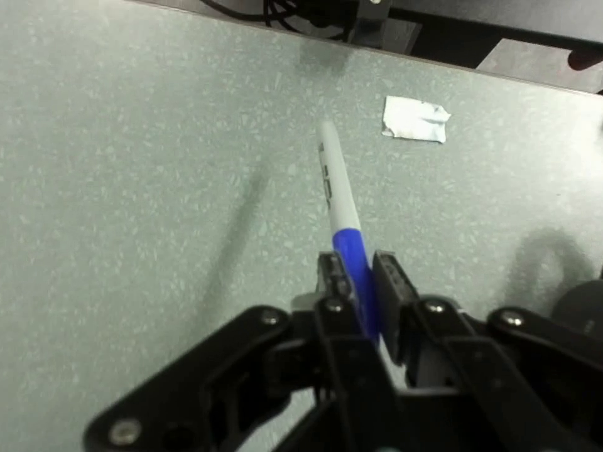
> Camera distance of point <498, 355> (mm)? Roughly is fine.
100 millimetres
> Between point <431, 366> and point <330, 95>, what's closest to the camera?
Point <431, 366>
> Need depth of point <155, 105> from the camera. (in mm) Roughly is fine.
321 millimetres
